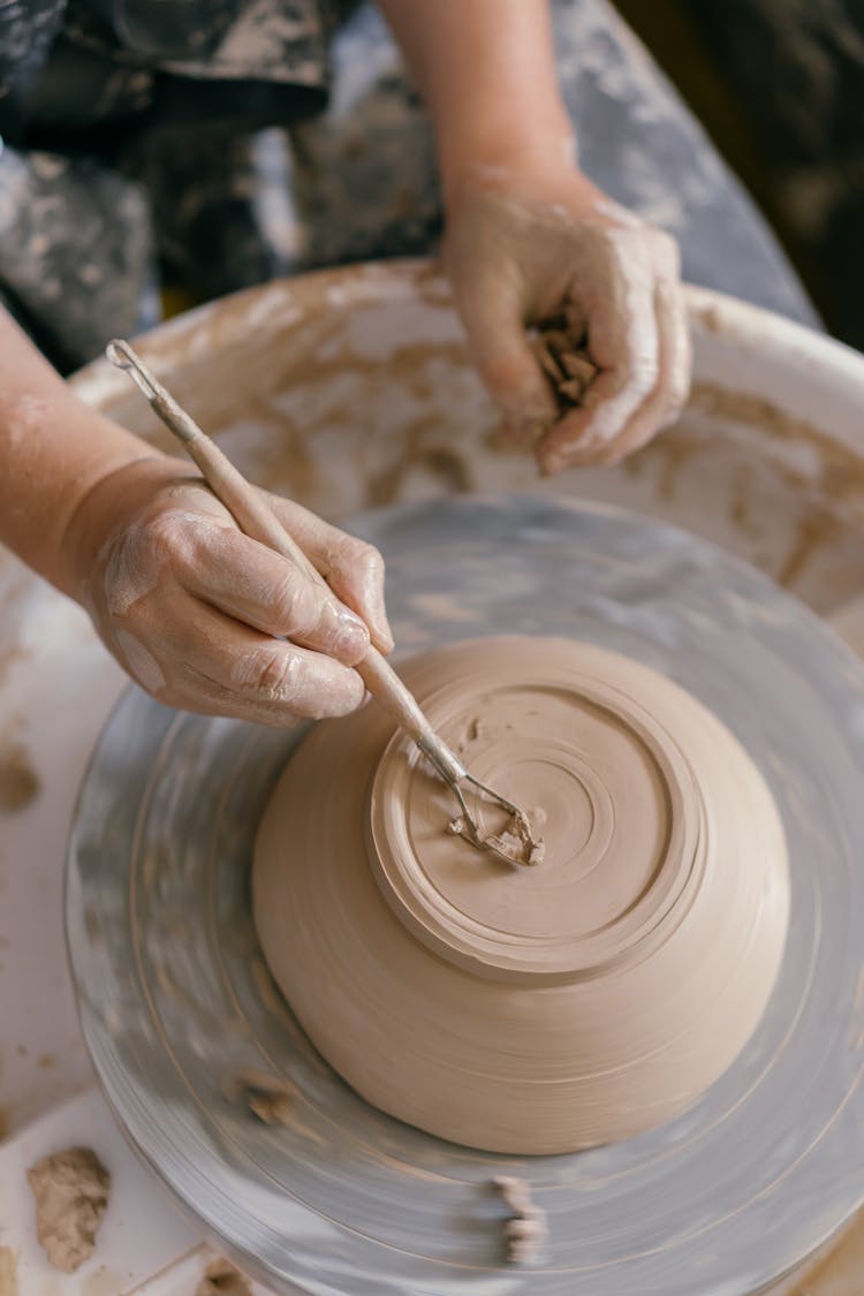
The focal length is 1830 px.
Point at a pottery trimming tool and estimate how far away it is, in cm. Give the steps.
Location: (373, 662)
Endpoints: (116, 340), (529, 864)
Apparent span = √((529 - 116)² + (864 - 340)²) = 667 px
Physical span ≈ 20.4 cm
Depth = focal length × physical span / apparent span = 1830 × 20.4 / 667 = 56.0 cm
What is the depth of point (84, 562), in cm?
60.3
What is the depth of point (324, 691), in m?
0.550
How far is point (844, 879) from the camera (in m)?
0.643
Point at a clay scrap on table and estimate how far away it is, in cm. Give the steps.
Location: (69, 1204)
Endpoints: (66, 1273), (72, 1147)
Apparent span = √((72 - 66)² + (1273 - 1147)²) = 126 px
Physical span ≈ 4.2 cm
Depth = focal length × physical span / apparent span = 1830 × 4.2 / 126 = 61.0 cm
